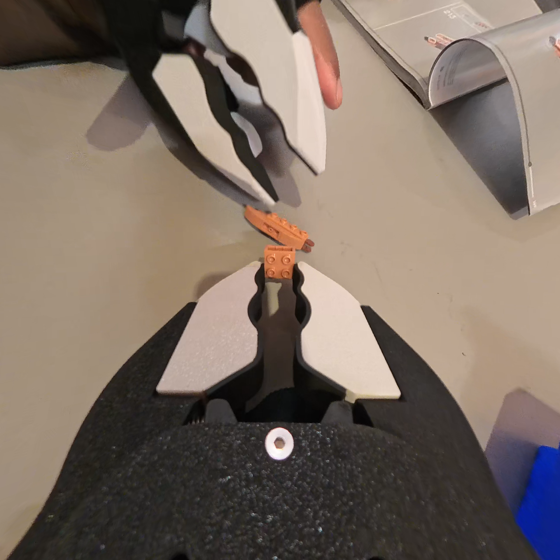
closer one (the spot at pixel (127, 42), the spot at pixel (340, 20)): spot at pixel (127, 42)
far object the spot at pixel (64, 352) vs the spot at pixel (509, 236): spot at pixel (509, 236)
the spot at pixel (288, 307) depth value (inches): 6
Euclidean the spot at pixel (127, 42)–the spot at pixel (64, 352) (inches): 7
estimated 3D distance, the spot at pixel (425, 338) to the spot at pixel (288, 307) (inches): 4
